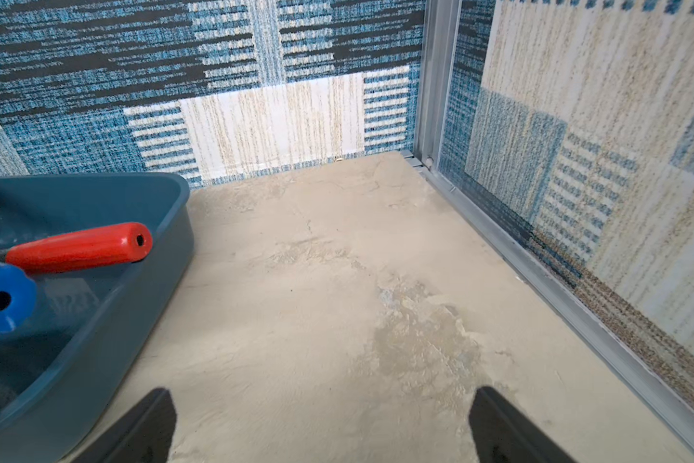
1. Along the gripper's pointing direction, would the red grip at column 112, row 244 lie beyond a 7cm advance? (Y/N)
Y
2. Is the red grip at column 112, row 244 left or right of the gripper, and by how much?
left 14.0cm
